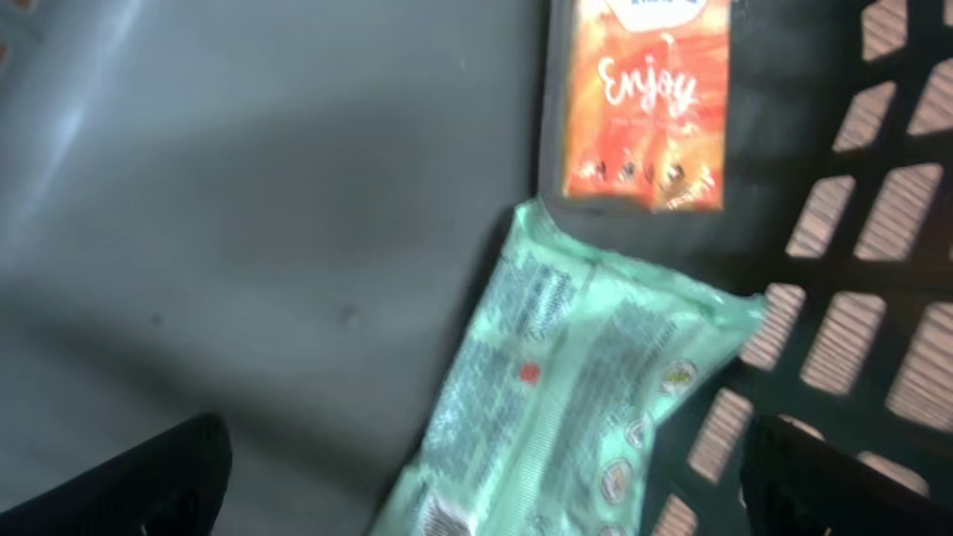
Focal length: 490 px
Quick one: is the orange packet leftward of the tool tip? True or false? false
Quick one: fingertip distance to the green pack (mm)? 48 mm
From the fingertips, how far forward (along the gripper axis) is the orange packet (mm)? 72 mm
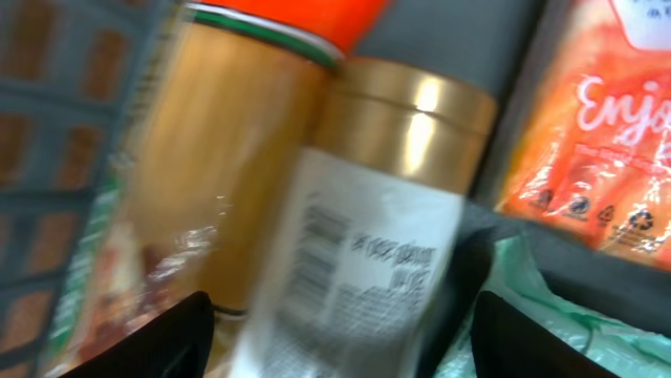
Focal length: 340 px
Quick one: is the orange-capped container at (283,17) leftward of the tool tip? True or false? true
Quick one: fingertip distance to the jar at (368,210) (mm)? 34 mm
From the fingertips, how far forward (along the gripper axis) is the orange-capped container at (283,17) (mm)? 33 mm
